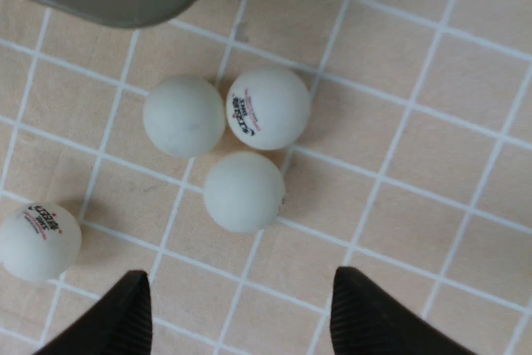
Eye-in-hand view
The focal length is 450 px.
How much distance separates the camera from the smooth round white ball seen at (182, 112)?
0.199 m
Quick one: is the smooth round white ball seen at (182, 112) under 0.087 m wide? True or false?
true
